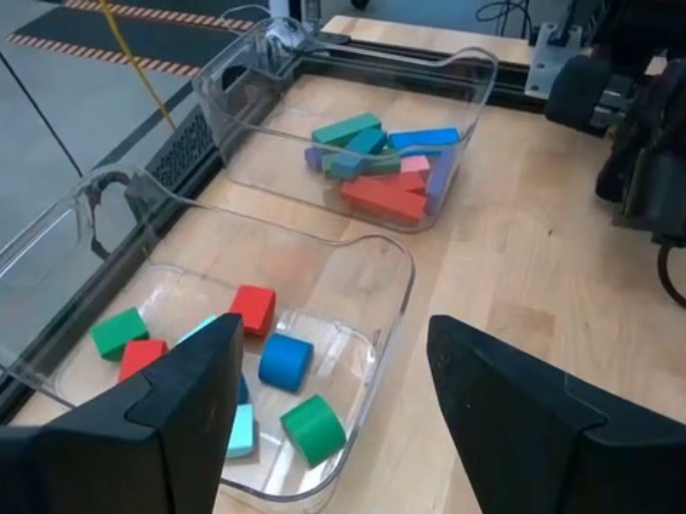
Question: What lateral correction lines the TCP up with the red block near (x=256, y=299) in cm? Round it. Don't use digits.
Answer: Left: four centimetres

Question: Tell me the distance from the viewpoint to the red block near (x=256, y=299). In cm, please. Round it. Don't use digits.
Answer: Thirty-six centimetres

